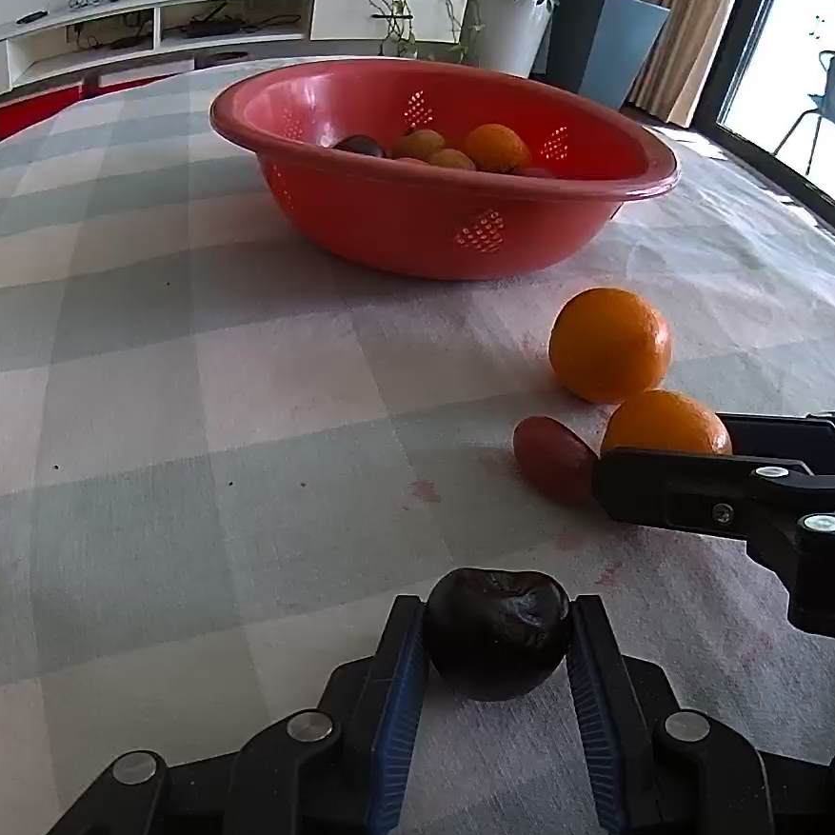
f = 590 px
Question: I'd like to know the width of the orange at pixel (611, 343). (Unit: centimeters)
Answer: 4.0

